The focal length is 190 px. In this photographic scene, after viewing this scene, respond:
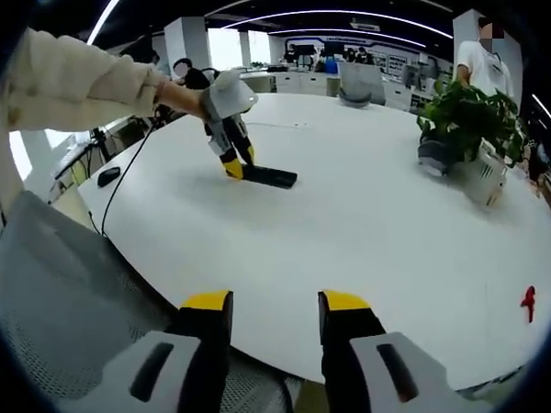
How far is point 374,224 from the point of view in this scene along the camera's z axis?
0.906 feet

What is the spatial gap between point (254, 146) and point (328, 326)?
0.48 m

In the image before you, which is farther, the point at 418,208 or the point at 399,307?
the point at 418,208

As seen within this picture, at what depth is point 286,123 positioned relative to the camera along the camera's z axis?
61.9cm

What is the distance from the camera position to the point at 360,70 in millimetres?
1253

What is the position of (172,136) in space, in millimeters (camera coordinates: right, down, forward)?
(-418, -284, 666)

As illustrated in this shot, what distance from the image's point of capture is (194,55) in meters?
2.80

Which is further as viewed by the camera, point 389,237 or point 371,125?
point 371,125

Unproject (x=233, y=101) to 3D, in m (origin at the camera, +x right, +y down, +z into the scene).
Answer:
(-0.065, -0.164, 0.265)

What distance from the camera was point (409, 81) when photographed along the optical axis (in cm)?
183.0

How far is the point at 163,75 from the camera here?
222 mm

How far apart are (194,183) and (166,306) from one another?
0.27m

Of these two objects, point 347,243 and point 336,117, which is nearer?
point 347,243

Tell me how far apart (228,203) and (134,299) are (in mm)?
231

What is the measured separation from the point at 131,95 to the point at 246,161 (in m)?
0.27

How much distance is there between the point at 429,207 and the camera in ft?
0.95

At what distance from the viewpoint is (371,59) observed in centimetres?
338.7

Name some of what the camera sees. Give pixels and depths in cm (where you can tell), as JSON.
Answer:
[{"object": "desk", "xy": [378, 241], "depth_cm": 25.2}, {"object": "potted plant", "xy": [466, 122]}, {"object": "black cable", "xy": [122, 175]}]
